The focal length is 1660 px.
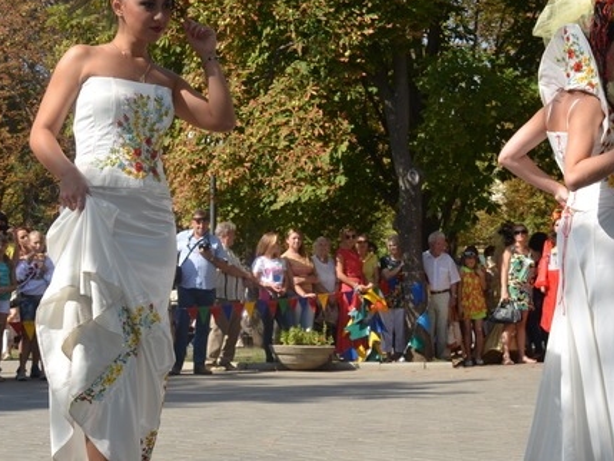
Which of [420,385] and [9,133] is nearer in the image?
[420,385]

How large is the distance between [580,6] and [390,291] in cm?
1661

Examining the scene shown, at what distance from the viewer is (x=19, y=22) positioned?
4811 centimetres

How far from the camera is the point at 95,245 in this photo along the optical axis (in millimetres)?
7087

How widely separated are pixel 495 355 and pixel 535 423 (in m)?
15.7

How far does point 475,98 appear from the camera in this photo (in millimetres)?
28494

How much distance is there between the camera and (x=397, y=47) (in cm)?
2918

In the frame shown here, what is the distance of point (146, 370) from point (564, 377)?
1.92 metres

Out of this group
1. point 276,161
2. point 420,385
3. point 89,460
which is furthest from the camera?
point 276,161

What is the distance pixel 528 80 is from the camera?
2982cm

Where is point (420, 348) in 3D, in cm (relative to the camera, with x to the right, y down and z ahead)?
(164, 171, 2412)

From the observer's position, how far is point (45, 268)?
20.4 metres

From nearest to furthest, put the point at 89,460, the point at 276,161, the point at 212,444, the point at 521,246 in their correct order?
the point at 89,460
the point at 212,444
the point at 521,246
the point at 276,161

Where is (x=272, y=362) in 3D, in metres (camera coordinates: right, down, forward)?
(-0.48, 1.84, 23.25)

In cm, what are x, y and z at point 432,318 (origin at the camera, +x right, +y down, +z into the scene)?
(182, 127, 2401)

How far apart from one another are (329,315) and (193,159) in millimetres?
5930

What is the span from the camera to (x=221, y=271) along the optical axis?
21.3m

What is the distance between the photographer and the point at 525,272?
22.6m

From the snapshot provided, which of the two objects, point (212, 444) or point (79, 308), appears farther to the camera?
point (212, 444)

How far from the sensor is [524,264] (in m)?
22.6

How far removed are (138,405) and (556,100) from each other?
249 cm

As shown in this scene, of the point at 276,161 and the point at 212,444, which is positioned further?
the point at 276,161

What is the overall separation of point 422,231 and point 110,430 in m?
23.5
